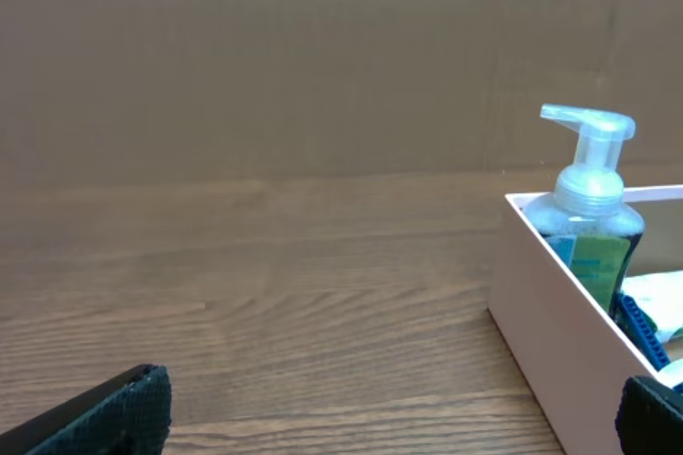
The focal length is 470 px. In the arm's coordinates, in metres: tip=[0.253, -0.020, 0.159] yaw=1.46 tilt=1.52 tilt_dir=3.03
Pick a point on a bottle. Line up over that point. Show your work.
Bottle: at (589, 226)
Where the gripper would land: below the picture
Gap right in the picture ≈ 0.131 m
Gap up in the picture ≈ 0.201 m
Picture right, in the arm's axes = (cos(yaw), sin(yaw)) = (cos(1.46), sin(1.46)) = (0.111, 0.994)
Picture up, in the arm's axes = (-sin(yaw), cos(yaw)) = (-0.994, 0.111)
Move = gap right · picture right + gap up · picture up = 0.131 · (0.111, 0.994) + 0.201 · (-0.994, 0.111) = (-0.185, 0.153) m
Goal = tip + move = (0.253, -0.020) + (-0.185, 0.153) = (0.068, 0.133) m
Length of the move = √((-0.185)² + 0.153²) = 0.240 m
Already lined up (within 0.02 m)? 0.240 ≥ 0.02, so no
